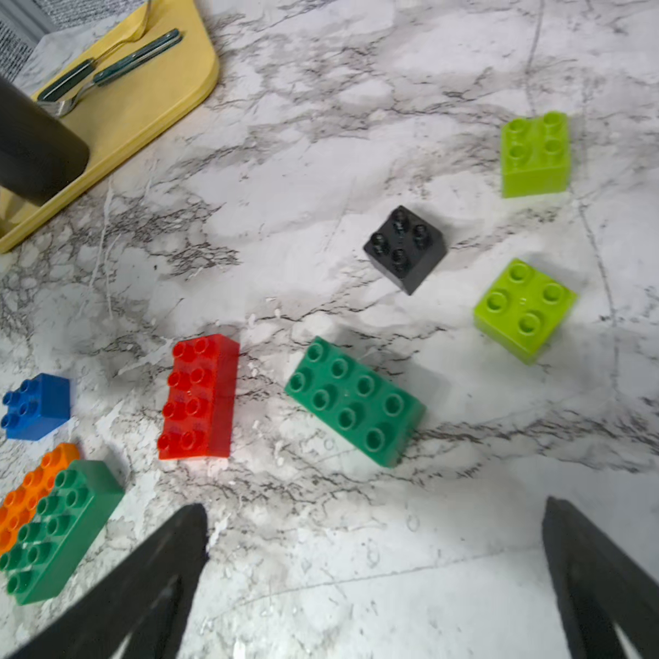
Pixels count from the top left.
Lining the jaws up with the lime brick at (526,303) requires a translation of 6.7 centimeters right and 2.1 centimeters up.
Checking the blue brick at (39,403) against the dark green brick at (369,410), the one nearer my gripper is the dark green brick.
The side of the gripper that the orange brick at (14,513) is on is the left.
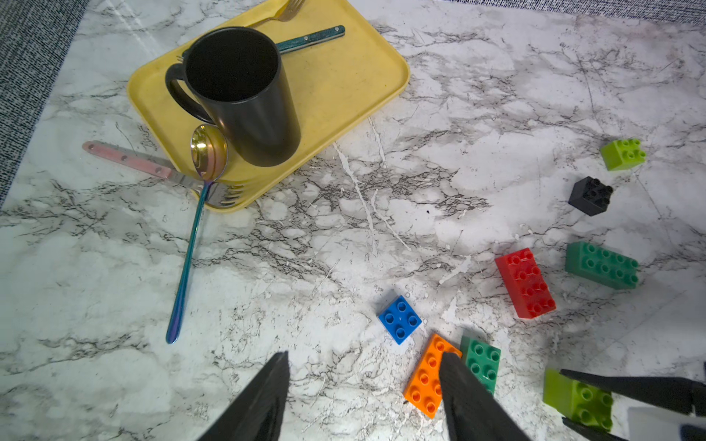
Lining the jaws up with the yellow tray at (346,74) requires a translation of 1.8 centimeters left and 10.7 centimeters up.
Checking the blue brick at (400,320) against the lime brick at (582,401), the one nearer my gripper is the blue brick.
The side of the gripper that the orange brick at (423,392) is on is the right.
